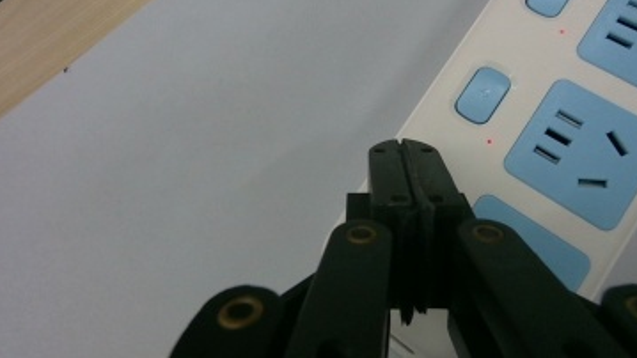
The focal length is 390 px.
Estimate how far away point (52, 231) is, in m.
0.169
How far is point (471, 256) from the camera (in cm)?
6.6
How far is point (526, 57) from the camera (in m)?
0.120
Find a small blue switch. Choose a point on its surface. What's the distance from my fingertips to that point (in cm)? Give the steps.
Where the fingertips would meet: at (401, 171), depth ≈ 11.4 cm
Small blue switch: at (483, 94), depth ≈ 12.0 cm
Ahead = object depth − fingertip depth = 12.0 − 11.4 = 0.6 cm
Right of the fingertips ≈ 2.6 cm
Down from the fingertips ≈ -2.3 cm
Distance = √(ahead² + right² + down²) = √(0.6² + 2.6² + (-2.3)²) = 3.5 cm
